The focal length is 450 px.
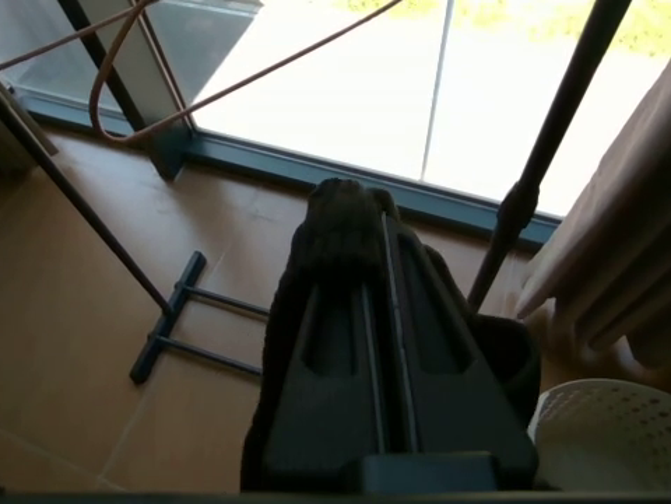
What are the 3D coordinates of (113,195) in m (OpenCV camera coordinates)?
(-0.732, -0.187, 1.477)

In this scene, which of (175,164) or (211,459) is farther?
(175,164)

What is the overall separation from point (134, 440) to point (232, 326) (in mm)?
368

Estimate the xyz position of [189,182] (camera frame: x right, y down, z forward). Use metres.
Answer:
(-0.488, -0.231, 1.498)

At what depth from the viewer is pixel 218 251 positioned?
4.438 feet

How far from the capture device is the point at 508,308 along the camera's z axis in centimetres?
121.4

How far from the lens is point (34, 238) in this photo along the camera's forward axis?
146.7 centimetres

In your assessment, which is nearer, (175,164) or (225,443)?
(225,443)

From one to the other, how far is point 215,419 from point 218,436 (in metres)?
0.041

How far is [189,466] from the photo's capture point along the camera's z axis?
3.572 ft

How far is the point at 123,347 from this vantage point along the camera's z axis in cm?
125.3

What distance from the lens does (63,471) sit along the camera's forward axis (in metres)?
1.102

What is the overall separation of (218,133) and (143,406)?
3.094 feet

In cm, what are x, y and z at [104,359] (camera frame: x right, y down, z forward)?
(-64.4, 29.7, 124.2)

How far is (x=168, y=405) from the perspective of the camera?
1152 millimetres

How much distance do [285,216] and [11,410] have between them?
0.915 m

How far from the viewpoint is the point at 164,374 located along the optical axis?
1201 mm

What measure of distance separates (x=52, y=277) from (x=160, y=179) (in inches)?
17.76

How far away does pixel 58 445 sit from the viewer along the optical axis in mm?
1133

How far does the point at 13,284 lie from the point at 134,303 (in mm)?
413
